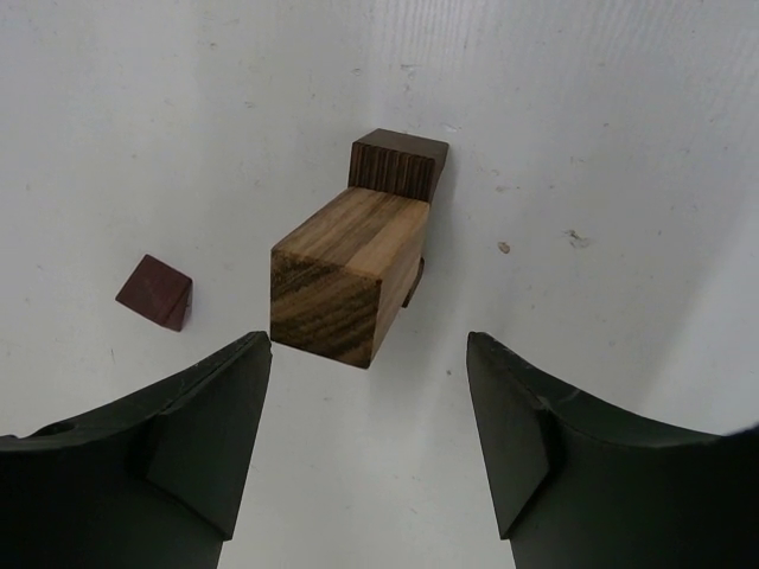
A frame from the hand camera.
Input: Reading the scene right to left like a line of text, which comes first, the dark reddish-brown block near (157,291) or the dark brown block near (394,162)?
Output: the dark brown block
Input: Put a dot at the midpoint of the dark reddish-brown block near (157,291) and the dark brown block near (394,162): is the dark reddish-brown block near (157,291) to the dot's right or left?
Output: left
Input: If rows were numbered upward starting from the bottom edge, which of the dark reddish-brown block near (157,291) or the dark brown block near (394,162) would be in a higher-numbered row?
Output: the dark brown block
